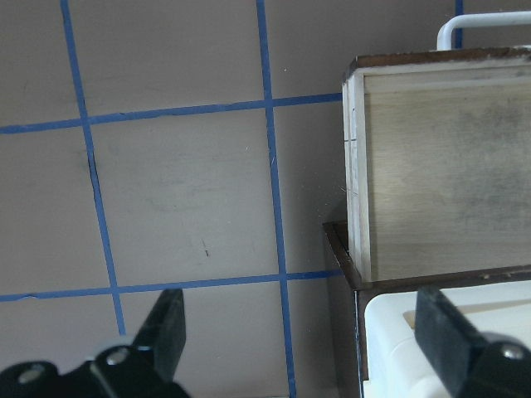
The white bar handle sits two hundred ninety-seven millimetres from the gripper's fingertips.
